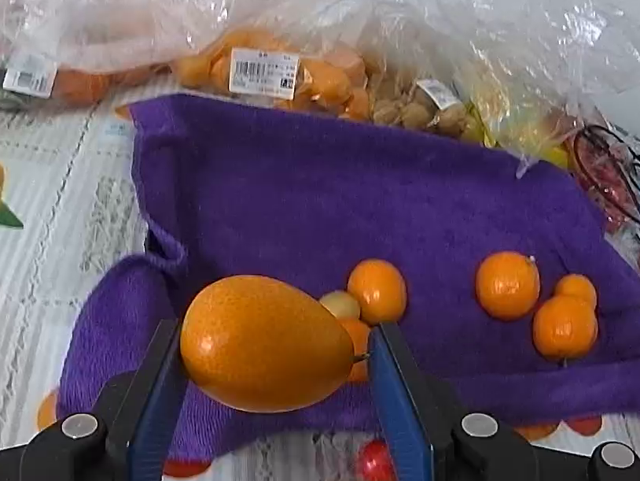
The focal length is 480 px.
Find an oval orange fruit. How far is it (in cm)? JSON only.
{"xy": [266, 341], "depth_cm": 10.0}
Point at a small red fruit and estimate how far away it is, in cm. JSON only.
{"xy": [376, 462], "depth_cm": 19.0}
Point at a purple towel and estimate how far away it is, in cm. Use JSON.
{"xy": [365, 199], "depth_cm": 33.8}
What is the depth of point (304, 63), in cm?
37.7
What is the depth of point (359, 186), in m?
0.346
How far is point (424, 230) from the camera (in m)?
0.327
